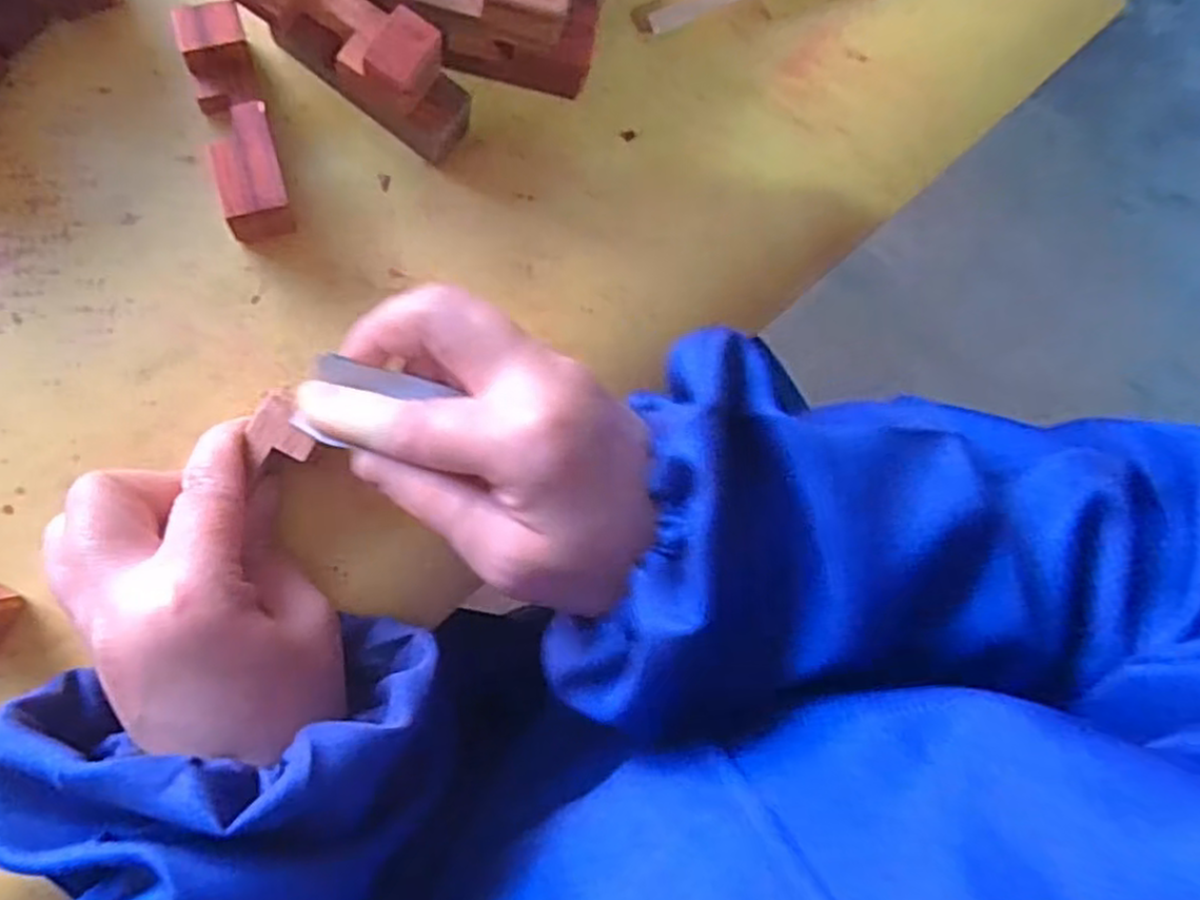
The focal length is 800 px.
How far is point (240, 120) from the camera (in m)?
0.26
